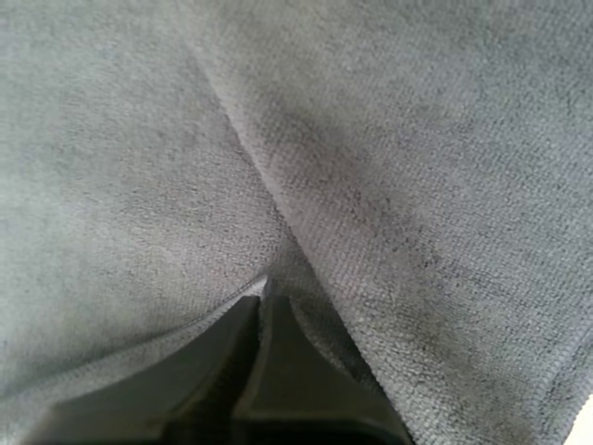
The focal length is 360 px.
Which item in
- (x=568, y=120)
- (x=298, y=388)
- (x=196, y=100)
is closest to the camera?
(x=298, y=388)

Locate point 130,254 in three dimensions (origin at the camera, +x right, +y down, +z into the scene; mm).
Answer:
(-83, 16, 171)

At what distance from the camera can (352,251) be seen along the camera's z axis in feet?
0.47

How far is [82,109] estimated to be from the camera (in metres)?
0.17

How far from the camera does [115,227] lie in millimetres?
171

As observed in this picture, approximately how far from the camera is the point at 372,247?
14.4cm

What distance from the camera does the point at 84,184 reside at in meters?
0.17

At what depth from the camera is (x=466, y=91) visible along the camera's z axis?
0.14m

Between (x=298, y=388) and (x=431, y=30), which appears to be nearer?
(x=298, y=388)

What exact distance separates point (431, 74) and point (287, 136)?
0.199 feet

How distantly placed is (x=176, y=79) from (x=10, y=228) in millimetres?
118

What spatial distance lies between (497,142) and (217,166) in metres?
0.11

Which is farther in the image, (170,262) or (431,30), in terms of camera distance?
(170,262)

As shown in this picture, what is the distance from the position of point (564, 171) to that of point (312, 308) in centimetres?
11.2

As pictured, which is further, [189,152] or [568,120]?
[189,152]

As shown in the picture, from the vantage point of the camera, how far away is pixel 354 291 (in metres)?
0.14

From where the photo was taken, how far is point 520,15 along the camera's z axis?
130 mm

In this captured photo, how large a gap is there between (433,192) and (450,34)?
0.195 ft

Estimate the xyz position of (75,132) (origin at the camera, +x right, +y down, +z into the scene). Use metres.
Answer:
(-0.106, -0.041, 0.167)

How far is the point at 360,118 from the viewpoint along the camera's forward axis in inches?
5.67

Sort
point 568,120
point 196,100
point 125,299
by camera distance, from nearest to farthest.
1. point 568,120
2. point 196,100
3. point 125,299

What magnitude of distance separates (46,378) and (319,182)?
174 millimetres

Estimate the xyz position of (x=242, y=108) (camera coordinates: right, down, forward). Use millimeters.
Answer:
(-25, -46, 150)
